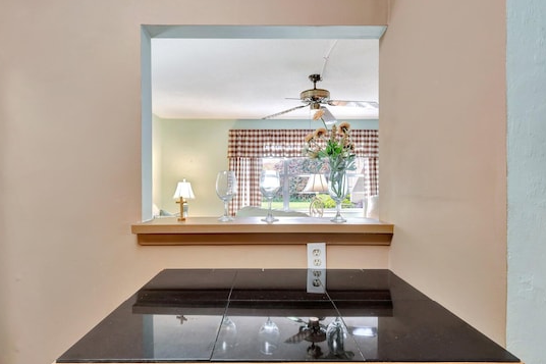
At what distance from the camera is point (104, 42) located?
1.29m

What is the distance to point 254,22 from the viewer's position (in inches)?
52.1

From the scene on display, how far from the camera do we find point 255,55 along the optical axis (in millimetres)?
2775

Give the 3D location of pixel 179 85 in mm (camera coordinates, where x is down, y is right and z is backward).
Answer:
(-1046, -1014, -3625)

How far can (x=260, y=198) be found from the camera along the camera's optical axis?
5717mm

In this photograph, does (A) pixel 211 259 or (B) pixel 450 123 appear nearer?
(B) pixel 450 123

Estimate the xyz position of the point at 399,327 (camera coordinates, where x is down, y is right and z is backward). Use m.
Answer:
(0.32, 0.28, -0.73)

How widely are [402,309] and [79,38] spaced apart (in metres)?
1.46

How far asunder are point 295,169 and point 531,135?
2.94ft

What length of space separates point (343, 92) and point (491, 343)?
3600 millimetres

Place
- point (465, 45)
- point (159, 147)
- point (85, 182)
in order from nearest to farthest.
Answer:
point (465, 45), point (85, 182), point (159, 147)

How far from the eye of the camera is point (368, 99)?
14.1 feet

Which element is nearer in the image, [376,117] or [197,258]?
[197,258]

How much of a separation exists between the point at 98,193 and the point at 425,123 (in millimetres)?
1185

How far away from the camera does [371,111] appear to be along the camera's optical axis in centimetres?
497

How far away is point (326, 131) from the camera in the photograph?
172 centimetres

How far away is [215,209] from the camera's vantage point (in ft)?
18.5

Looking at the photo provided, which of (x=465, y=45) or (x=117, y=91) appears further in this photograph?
(x=117, y=91)

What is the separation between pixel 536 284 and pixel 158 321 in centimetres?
80

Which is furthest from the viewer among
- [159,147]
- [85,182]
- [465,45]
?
[159,147]

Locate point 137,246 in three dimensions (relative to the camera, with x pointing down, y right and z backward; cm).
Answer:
(25, -53, -128)

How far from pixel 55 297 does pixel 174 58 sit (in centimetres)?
218

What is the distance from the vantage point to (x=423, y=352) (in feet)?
2.04
